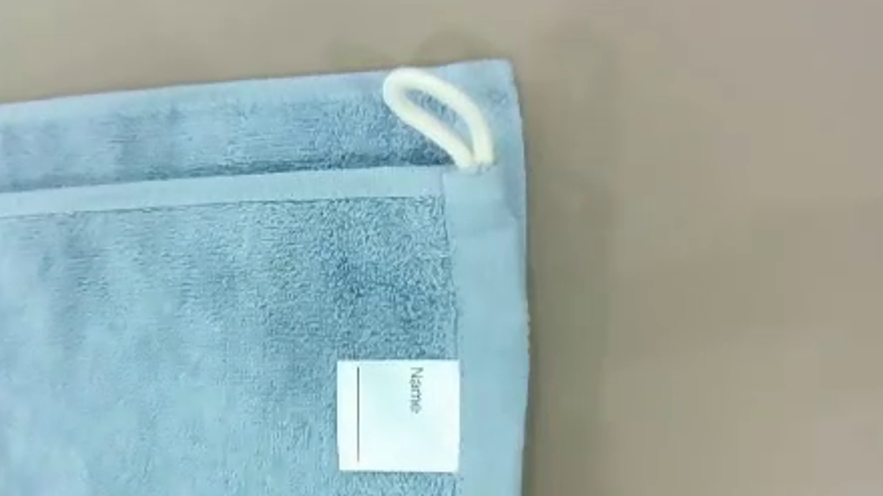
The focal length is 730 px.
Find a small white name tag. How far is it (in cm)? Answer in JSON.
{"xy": [398, 416], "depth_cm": 20.7}
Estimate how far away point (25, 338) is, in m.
0.23
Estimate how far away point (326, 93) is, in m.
0.20
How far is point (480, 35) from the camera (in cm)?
18.7
